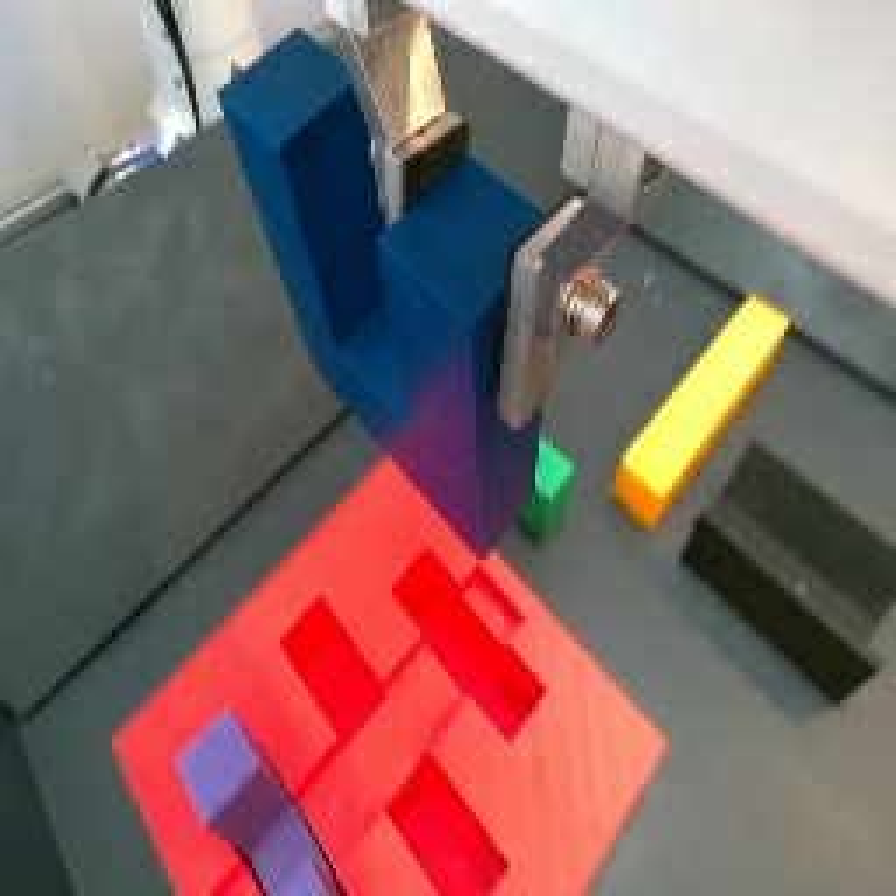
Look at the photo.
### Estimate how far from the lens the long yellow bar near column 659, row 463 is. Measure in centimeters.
41.4 centimeters

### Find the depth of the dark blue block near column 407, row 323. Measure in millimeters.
148 millimeters

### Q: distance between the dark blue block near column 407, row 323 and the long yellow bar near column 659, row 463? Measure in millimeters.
320 millimeters

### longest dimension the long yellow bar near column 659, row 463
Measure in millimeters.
198 millimeters

